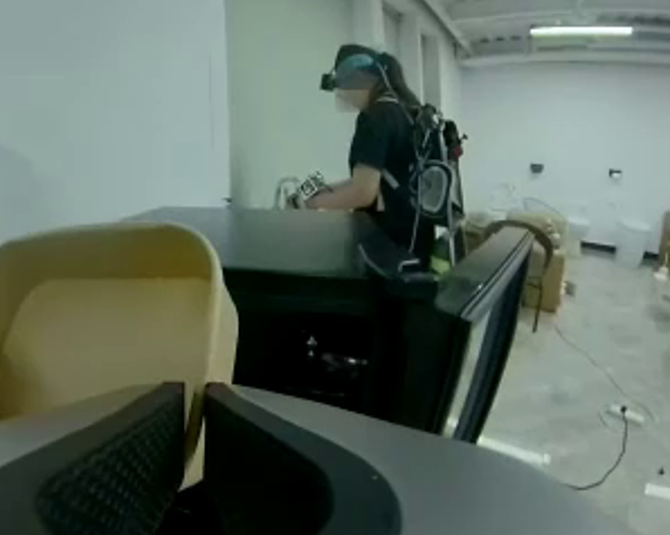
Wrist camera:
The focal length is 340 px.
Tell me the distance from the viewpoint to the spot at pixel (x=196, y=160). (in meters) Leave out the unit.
1.162

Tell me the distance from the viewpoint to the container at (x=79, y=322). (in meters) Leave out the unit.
0.135

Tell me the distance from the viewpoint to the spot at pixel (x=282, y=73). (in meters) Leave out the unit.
1.657

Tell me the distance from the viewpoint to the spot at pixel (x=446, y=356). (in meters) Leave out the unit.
0.227

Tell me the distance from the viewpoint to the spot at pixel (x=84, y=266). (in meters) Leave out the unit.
0.141

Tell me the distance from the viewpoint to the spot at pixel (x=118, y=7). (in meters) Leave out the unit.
0.724

